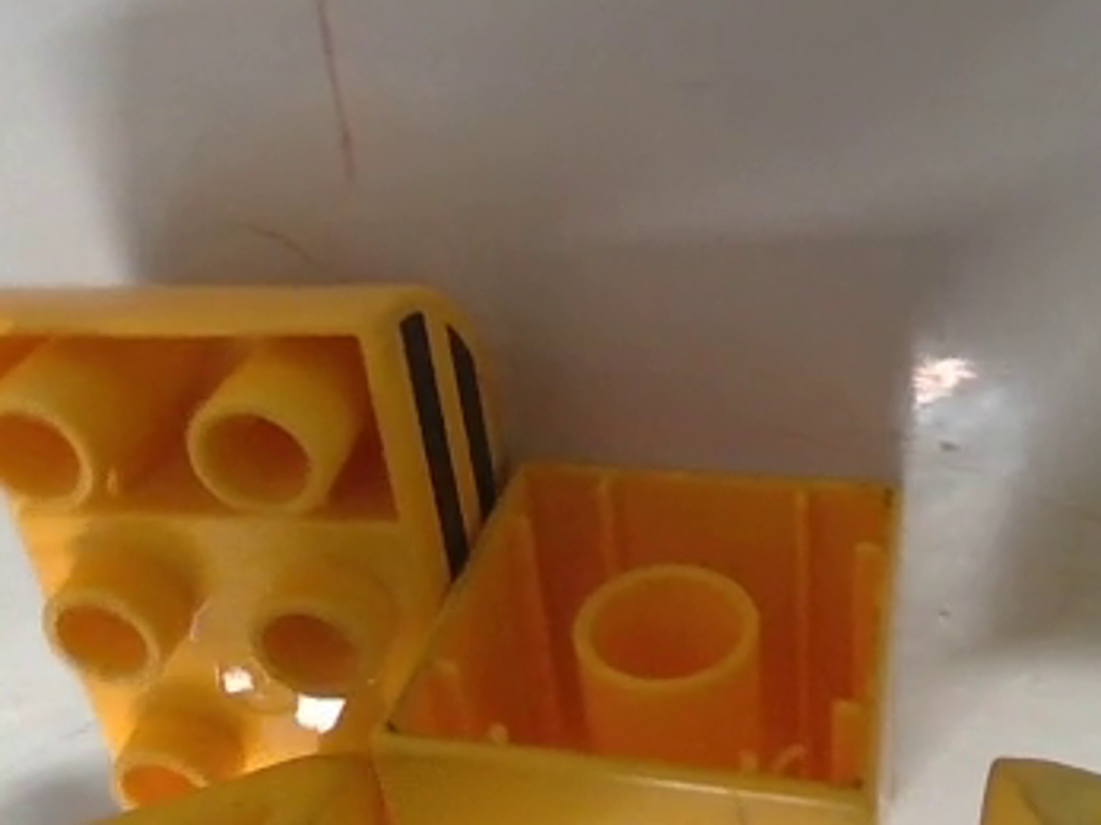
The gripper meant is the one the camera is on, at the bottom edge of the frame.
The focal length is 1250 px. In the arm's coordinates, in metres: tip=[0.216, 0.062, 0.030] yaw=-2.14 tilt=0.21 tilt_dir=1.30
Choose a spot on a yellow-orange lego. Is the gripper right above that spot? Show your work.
Yellow-orange lego: at (626, 747)
Spot straight below the gripper: (684, 820)
Offset right in the picture ≈ -0.004 m
Offset up in the picture ≈ 0.013 m
Picture right, in the arm's axes = (cos(yaw), sin(yaw)) = (cos(-2.14), sin(-2.14)) = (-0.539, -0.842)
Picture up, in the arm's axes = (-sin(yaw), cos(yaw)) = (0.842, -0.539)
Move = offset right · picture right + offset up · picture up = -0.004 · (-0.539, -0.842) + 0.013 · (0.842, -0.539) = (0.013, -0.004) m
Goal = tip + move = (0.216, 0.062) + (0.013, -0.004) = (0.229, 0.058) m
Distance to move = √(0.013² + (-0.004)²) = 0.014 m
Lined up (within 0.02 m)? 0.014 < 0.02, so yes
